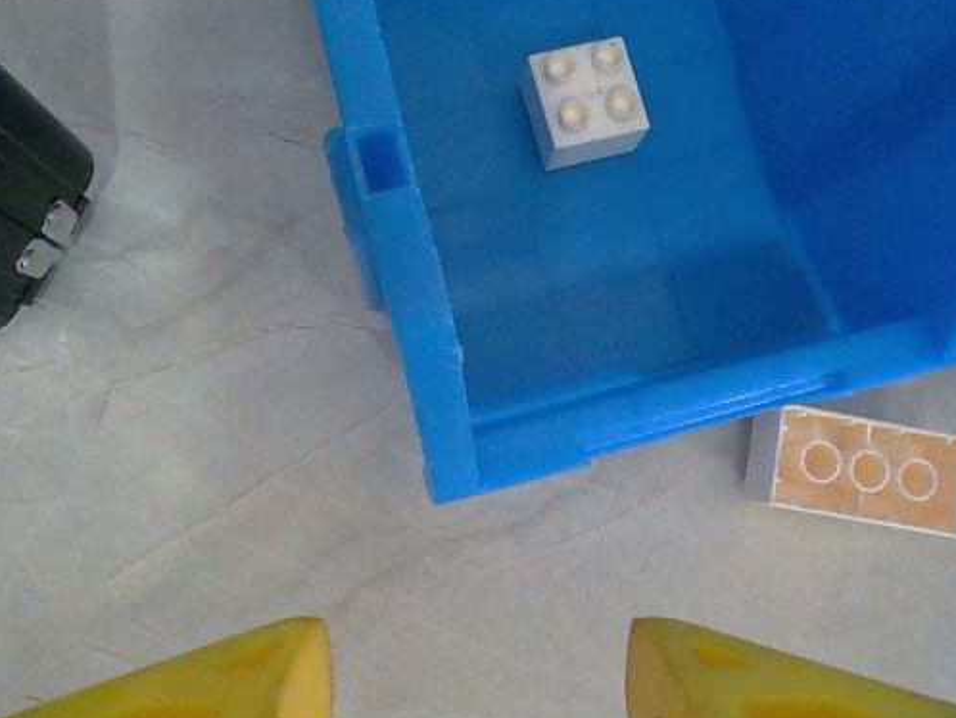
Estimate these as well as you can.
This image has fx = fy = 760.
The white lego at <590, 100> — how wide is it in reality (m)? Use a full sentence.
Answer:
In reality, the white lego at <590, 100> is 0.03 meters wide.
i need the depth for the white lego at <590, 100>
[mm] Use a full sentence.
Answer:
From the viewpoint of this photo, the white lego at <590, 100> is 235 millimeters away.
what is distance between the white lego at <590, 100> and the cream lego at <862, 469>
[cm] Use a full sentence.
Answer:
Going straight from the white lego at <590, 100> to the cream lego at <862, 469> covers 14 centimeters.
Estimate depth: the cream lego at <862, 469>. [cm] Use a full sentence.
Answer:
The estimated depth of the cream lego at <862, 469> from the camera is 23 centimeters.
